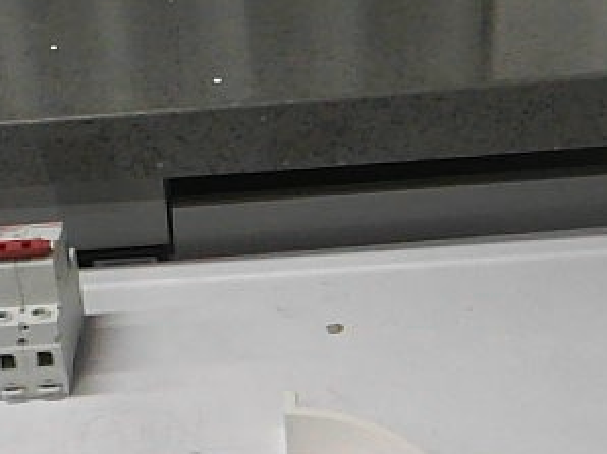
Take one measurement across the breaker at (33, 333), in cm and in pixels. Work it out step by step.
Physical span ≈ 8.4 cm
Endpoints: (27, 224), (38, 398)
Span in the image = √((38 - 27)² + (398 - 224)²) = 174 px
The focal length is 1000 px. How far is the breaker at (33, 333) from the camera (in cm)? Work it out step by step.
Depth = focal length · physical span / span in the image = 1000 · 8.4 / 174 = 48.3 cm
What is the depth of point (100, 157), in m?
0.554
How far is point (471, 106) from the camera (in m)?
0.535
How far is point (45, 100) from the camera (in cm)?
57.8
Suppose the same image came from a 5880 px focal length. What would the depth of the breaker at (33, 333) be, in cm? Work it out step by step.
Depth = focal length · physical span / span in the image = 5880 · 8.4 / 174 = 283.9 cm
